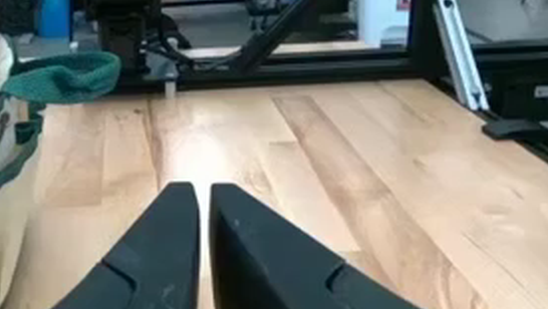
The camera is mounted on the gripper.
**At what distance from the camera does the spot at pixel (x=238, y=4) appear in centimetres? Number only.**
477.4

**So how far away from us is the spot at pixel (x=309, y=294) in this picture in centimetres? Number only.**
7.1

**How far is the spot at pixel (x=475, y=74) from where the picture was taken in centimetres? Number only.**
74.8

**Identify the one closer to the camera: the spot at pixel (x=10, y=48) or the spot at pixel (x=162, y=256).**
spot at pixel (x=162, y=256)

